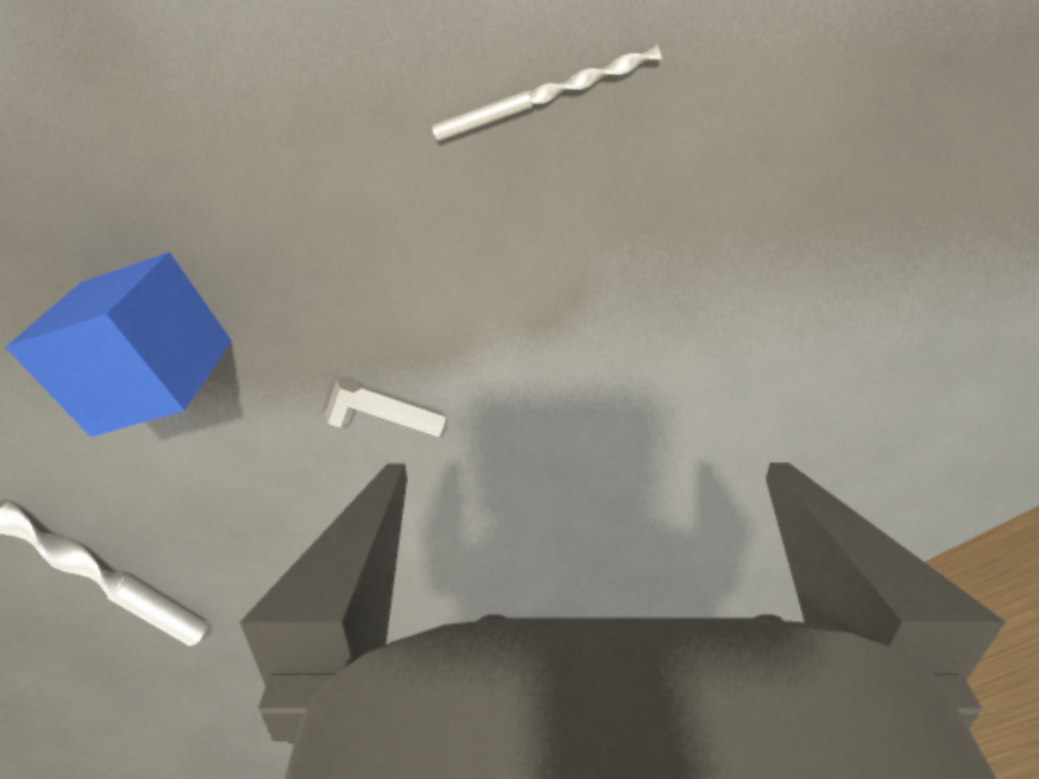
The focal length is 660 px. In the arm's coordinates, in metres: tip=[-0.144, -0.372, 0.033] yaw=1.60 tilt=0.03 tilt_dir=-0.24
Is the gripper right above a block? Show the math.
Block: at (124, 346)
Spot straight below the gripper: (569, 292)
Gap right in the image ~ -0.119 m
Gap up in the image ~ 0.004 m
Image right, in the arm's axes = (cos(yaw), sin(yaw)) = (cos(1.60), sin(1.60)) = (-0.029, 1.000)
Image up, in the arm's axes = (-sin(yaw), cos(yaw)) = (-1.000, -0.029)
Move = gap right * image right + gap up * image up = -0.119 * (-0.029, 1.000) + 0.004 * (-1.000, -0.029) = (-0.001, -0.119) m
New position = tip + move = (-0.144, -0.372) + (-0.001, -0.119) = (-0.145, -0.491) m
Length of the move = sqrt((-0.001)**2 + (-0.119)**2) = 0.119 m
Lined up (within 0.02 m)? 0.119 >= 0.02, so no
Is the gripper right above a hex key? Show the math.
Hex key: at (379, 406)
Spot straight below the gripper: (569, 292)
Gap right in the image ~ -0.063 m
Gap up in the image ~ -0.039 m
Image right, in the arm's axes = (cos(yaw), sin(yaw)) = (cos(1.60), sin(1.60)) = (-0.029, 1.000)
Image up, in the arm's axes = (-sin(yaw), cos(yaw)) = (-1.000, -0.029)
Move = gap right * image right + gap up * image up = -0.063 * (-0.029, 1.000) + (-0.039) * (-1.000, -0.029) = (0.041, -0.062) m
New position = tip + move = (-0.144, -0.372) + (0.041, -0.062) = (-0.103, -0.434) m
Length of the move = sqrt(0.041**2 + (-0.062)**2) = 0.074 m
Lined up (within 0.02 m)? 0.074 >= 0.02, so no
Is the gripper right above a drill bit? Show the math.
Drill bit: at (538, 94)
Spot straight below the gripper: (569, 292)
Gap right in the image ~ -0.010 m
Gap up in the image ~ 0.057 m
Image right, in the arm's axes = (cos(yaw), sin(yaw)) = (cos(1.60), sin(1.60)) = (-0.029, 1.000)
Image up, in the arm's axes = (-sin(yaw), cos(yaw)) = (-1.000, -0.029)
Move = gap right * image right + gap up * image up = -0.010 * (-0.029, 1.000) + 0.057 * (-1.000, -0.029) = (-0.057, -0.012) m
New position = tip + move = (-0.144, -0.372) + (-0.057, -0.012) = (-0.201, -0.384) m
Length of the move = sqrt((-0.057)**2 + (-0.012)**2) = 0.058 m
Lined up (within 0.02 m)? 0.058 >= 0.02, so no
